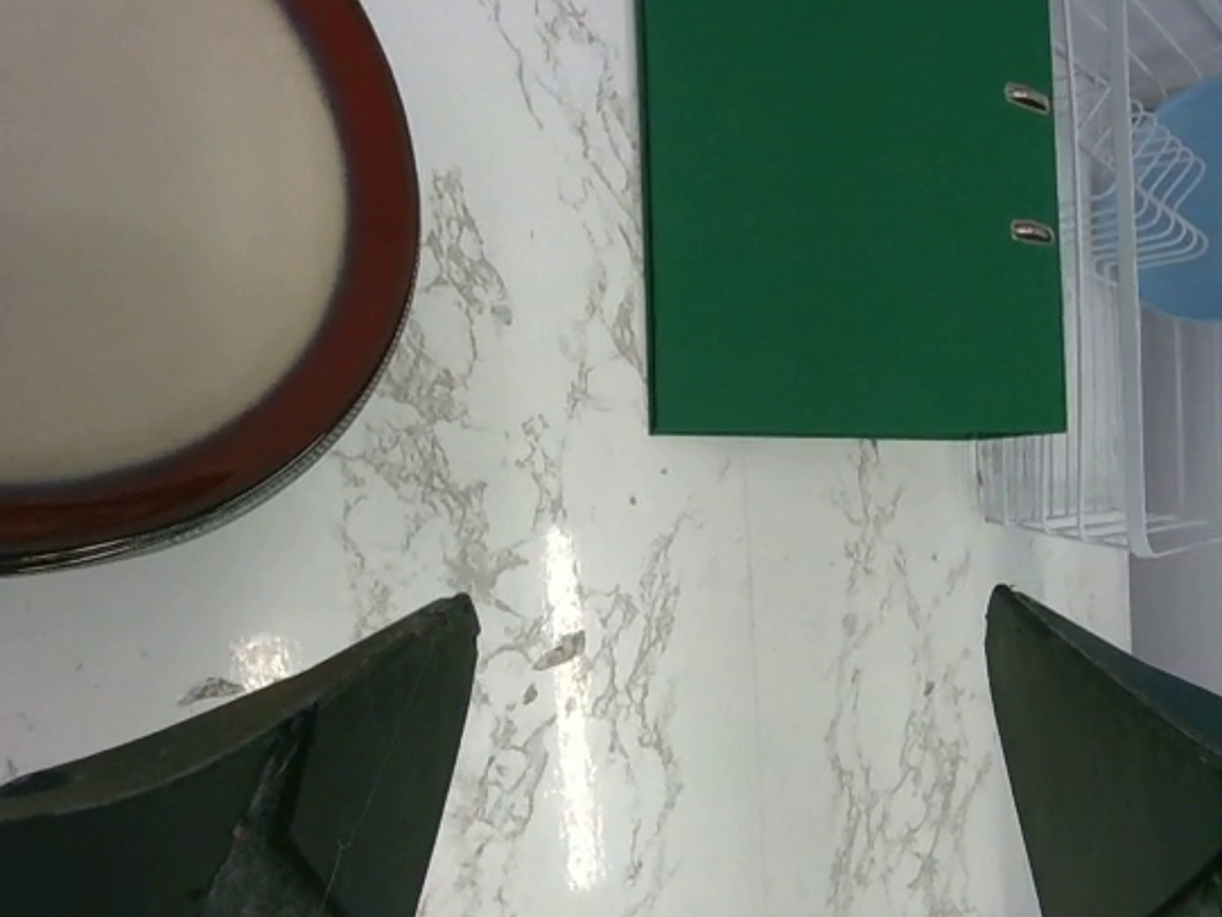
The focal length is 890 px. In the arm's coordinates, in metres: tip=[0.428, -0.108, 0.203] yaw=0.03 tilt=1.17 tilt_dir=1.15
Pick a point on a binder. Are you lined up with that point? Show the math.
Binder: pixel (850, 197)
Spot straight below the gripper: (306, 600)
Error right in the image: about 0.243 m
Error up in the image: about 0.200 m
Image right, in the arm's axes = (cos(yaw), sin(yaw)) = (cos(0.03), sin(0.03)) = (1.000, 0.030)
Image up, in the arm's axes = (-sin(yaw), cos(yaw)) = (-0.030, 1.000)
Move = error right * image right + error up * image up = 0.243 * (1.000, 0.030) + 0.200 * (-0.030, 1.000) = (0.237, 0.207) m
New position = tip + move = (0.428, -0.108) + (0.237, 0.207) = (0.665, 0.099) m
Length of the move = sqrt(0.237^2 + 0.207^2) = 0.315 m
Lined up (within 0.02 m)? 0.315 >= 0.02, so no
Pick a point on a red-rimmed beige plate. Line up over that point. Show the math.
Red-rimmed beige plate: pixel (208, 175)
Spot straight below the gripper: (306, 600)
Error right in the image: about -0.041 m
Error up in the image: about 0.118 m
Image right, in the arm's axes = (cos(yaw), sin(yaw)) = (cos(0.03), sin(0.03)) = (1.000, 0.030)
Image up, in the arm's axes = (-sin(yaw), cos(yaw)) = (-0.030, 1.000)
Move = error right * image right + error up * image up = -0.041 * (1.000, 0.030) + 0.118 * (-0.030, 1.000) = (-0.045, 0.117) m
New position = tip + move = (0.428, -0.108) + (-0.045, 0.117) = (0.383, 0.009) m
Length of the move = sqrt((-0.045)^2 + 0.117^2) = 0.125 m
Lined up to begin with (within 0.02 m)? 0.125 >= 0.02, so no
